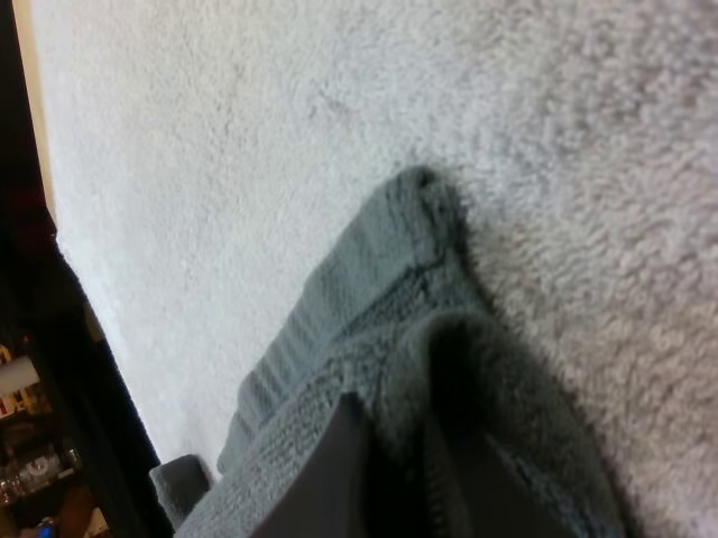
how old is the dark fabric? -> Can't tell its age from a photo.
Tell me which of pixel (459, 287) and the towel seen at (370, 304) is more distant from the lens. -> The towel seen at (370, 304)
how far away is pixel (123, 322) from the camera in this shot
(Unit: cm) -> About 53 cm
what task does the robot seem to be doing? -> Probably handling or folding cloth.
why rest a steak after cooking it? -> Resting lets the juices redistribute, so less runs out when you cut it.
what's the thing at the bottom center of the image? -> It's a bunched-up piece of dark grey-green cloth.
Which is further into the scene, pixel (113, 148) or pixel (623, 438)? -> Pixel (113, 148)
